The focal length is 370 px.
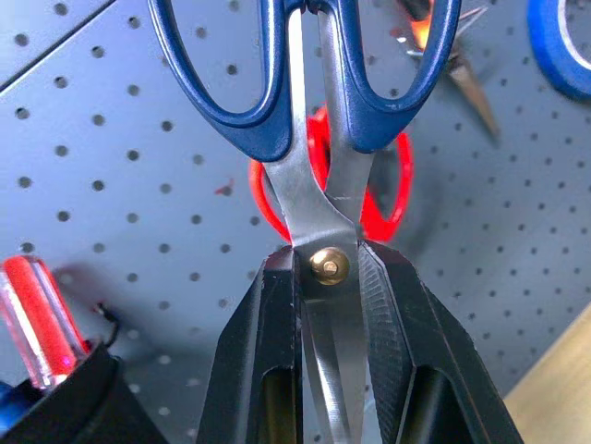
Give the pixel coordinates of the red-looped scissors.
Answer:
[389,200]

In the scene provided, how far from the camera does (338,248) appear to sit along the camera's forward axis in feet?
0.320

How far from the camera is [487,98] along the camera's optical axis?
0.786 ft

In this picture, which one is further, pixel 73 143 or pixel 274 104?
pixel 73 143

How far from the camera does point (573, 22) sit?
249mm

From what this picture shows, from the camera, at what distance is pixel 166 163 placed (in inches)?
8.12

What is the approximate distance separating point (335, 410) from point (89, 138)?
0.182 m

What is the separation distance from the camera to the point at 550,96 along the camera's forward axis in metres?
0.255

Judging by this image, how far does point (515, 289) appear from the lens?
273mm

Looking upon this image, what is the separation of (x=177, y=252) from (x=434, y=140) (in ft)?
0.575

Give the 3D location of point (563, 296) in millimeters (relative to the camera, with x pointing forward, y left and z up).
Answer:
(286, -217, -58)

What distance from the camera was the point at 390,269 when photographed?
0.264ft

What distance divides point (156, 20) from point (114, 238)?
0.154 metres

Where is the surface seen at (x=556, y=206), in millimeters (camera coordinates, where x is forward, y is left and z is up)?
(272, -200, 13)

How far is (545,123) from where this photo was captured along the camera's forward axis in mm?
257

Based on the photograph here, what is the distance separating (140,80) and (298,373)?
189mm

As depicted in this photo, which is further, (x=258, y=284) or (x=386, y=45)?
(x=386, y=45)

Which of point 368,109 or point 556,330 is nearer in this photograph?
point 368,109
